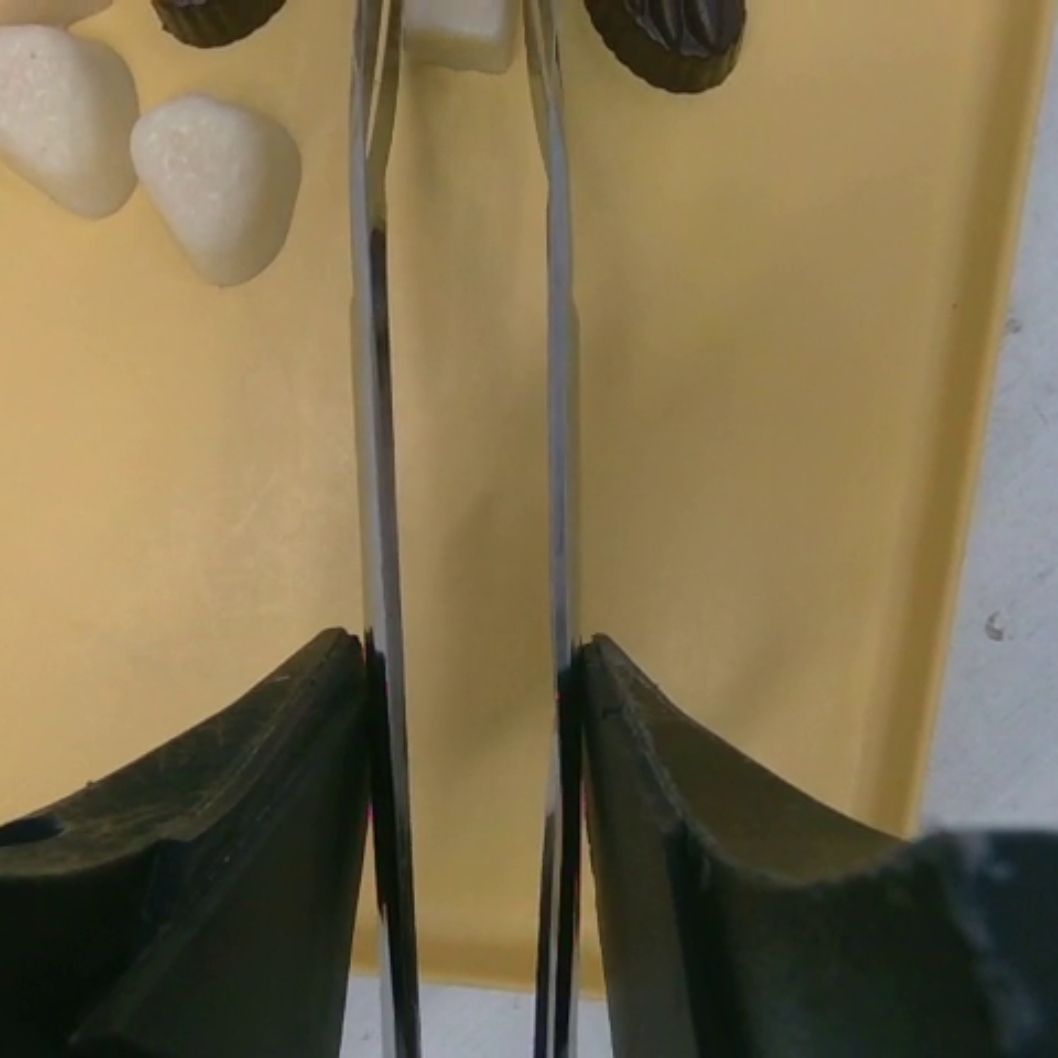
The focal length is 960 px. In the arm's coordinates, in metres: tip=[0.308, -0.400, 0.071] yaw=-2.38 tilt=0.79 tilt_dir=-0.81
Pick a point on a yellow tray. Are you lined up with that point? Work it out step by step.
Yellow tray: pixel (106, 516)
Spot straight below the gripper: (480, 596)
Gap right in the image ≈ -0.078 m
Gap up in the image ≈ 0.017 m
Image right, in the arm's axes = (cos(yaw), sin(yaw)) = (cos(-2.38), sin(-2.38)) = (-0.724, -0.690)
Image up, in the arm's axes = (-sin(yaw), cos(yaw)) = (0.690, -0.724)
Move = gap right * image right + gap up * image up = -0.078 * (-0.724, -0.690) + 0.017 * (0.690, -0.724) = (0.068, 0.042) m
Goal = tip + move = (0.308, -0.400) + (0.068, 0.042) = (0.376, -0.358) m
Length of the move = sqrt(0.068^2 + 0.042^2) = 0.080 m
Lined up (within 0.02 m)? 0.080 >= 0.02, so no
